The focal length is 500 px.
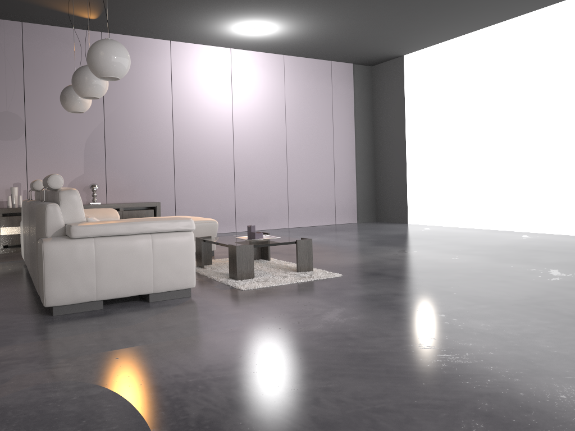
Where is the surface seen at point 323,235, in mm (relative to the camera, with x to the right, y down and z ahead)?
(521, 649, 7159)

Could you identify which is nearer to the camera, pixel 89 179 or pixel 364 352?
pixel 364 352

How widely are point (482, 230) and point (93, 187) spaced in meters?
5.58

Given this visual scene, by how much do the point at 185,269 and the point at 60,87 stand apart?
4.68 metres

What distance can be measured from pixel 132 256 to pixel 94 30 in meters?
5.02

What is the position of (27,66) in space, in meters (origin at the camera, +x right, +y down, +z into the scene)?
(-3.46, -1.65, 6.60)

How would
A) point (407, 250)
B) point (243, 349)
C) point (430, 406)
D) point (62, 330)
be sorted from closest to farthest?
point (430, 406), point (243, 349), point (62, 330), point (407, 250)

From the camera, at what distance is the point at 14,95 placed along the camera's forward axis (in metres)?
6.53

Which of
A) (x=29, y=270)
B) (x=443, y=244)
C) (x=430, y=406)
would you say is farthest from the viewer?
(x=443, y=244)

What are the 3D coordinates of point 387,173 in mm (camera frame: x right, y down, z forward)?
(1877, -334, 9315)

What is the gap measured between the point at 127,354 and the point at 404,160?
739cm

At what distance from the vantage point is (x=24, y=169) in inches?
259

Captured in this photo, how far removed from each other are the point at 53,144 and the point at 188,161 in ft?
6.26

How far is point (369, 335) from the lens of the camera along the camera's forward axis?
240cm

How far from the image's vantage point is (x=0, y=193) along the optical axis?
21.1ft

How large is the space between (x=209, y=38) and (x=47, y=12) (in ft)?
7.35

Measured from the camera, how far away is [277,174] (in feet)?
27.9

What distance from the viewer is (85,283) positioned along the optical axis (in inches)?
118

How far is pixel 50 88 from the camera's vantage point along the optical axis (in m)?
6.74

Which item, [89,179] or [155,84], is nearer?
[89,179]

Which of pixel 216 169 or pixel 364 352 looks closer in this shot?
pixel 364 352

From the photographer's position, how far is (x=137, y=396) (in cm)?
176

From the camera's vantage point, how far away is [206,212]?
7.86 meters
